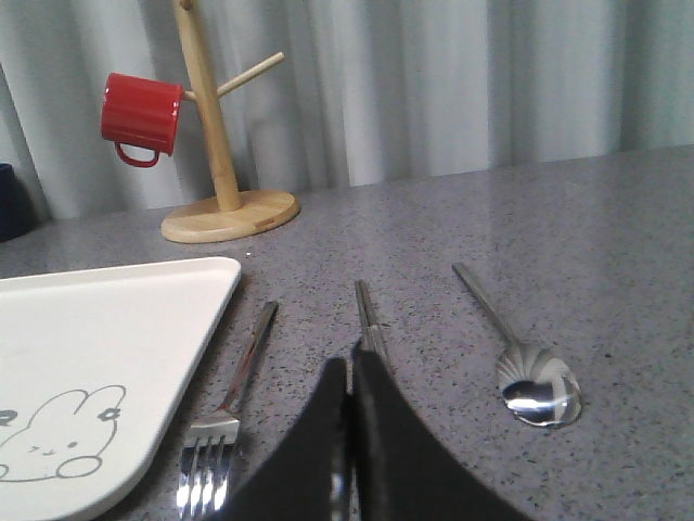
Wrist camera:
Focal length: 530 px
To drag the tray near (102, 346) toward the middle of the image, which side of it do you hold, right or left?
Answer:
right
Would the horizontal pixel coordinate of the centre be larger than that of the tray near (102, 346)?
Answer:
yes
From the camera's view, which side of the handle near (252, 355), left or right, is farther from the gripper?
Answer:
left
If the gripper must move toward the handle, should it shift right or left in this view?
Answer:
left
